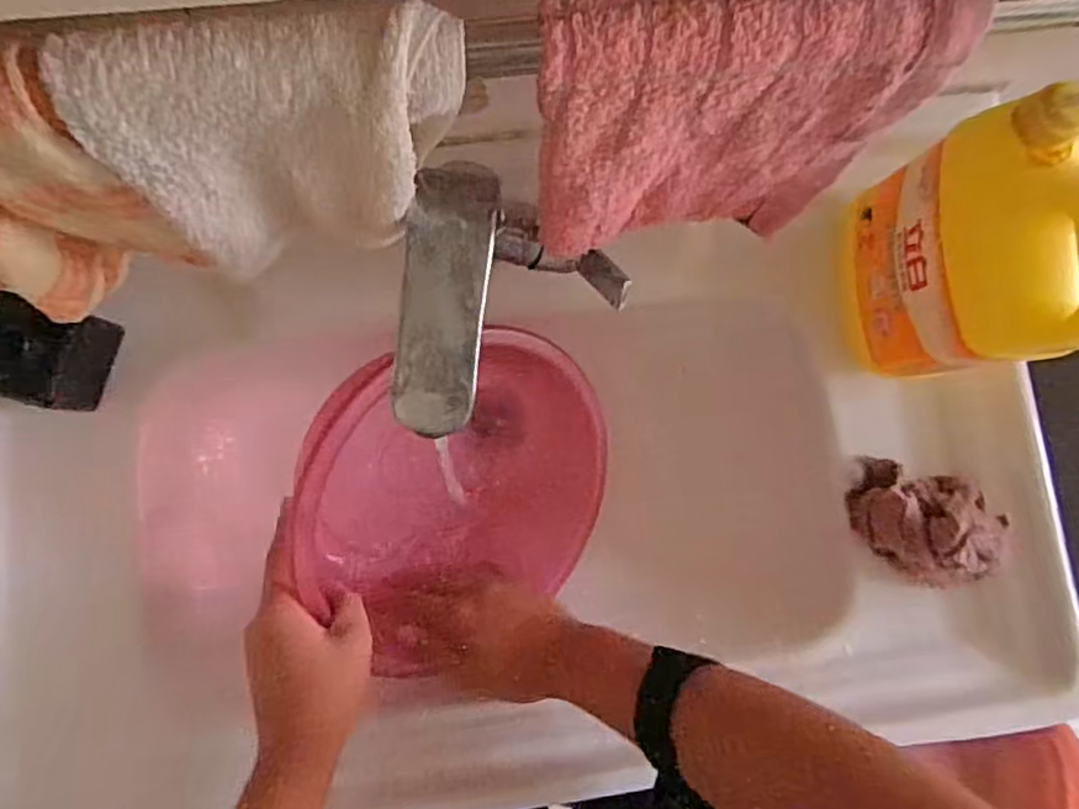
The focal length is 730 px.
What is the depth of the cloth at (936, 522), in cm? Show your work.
Endpoints: (845, 505), (1004, 544)
Actual span ≈ 12.2 cm
Span in pixels = √((1004 − 845)² + (544 − 505)²) = 164 px
Distance = focal length × actual span / span in pixels = 730 × 12.2 / 164 = 54.3 cm
